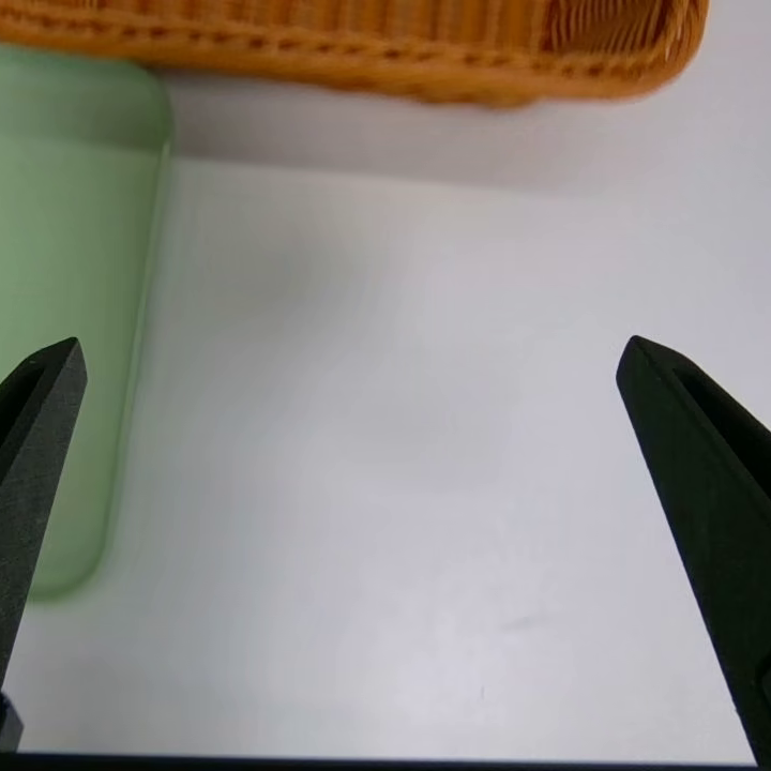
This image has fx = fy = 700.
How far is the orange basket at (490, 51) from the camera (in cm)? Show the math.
Real size ~ 23.3 cm
Opposite edges: (79, 53), (694, 53)
Size in pixels = 694 - 79 = 615 px
Distance = focal length * real size / size in pixels = 700 * 23.3 / 615 = 26.5 cm
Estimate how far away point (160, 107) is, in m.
0.348
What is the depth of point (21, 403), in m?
0.099
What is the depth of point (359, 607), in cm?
33.2
